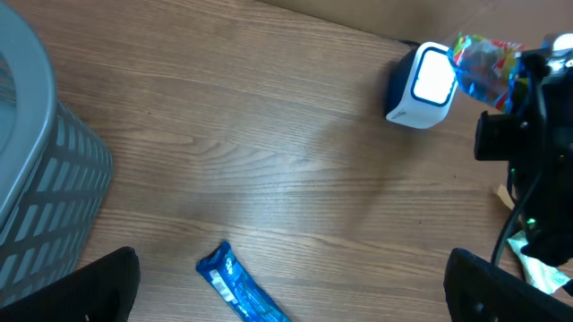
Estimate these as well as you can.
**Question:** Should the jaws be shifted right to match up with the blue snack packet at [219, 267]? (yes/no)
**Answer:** no

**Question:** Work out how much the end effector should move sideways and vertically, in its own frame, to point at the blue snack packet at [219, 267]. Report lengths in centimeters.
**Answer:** left by 9.9 centimeters, then down by 24.9 centimeters

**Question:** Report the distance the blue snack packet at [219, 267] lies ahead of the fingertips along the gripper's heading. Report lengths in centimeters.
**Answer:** 23.7 centimeters

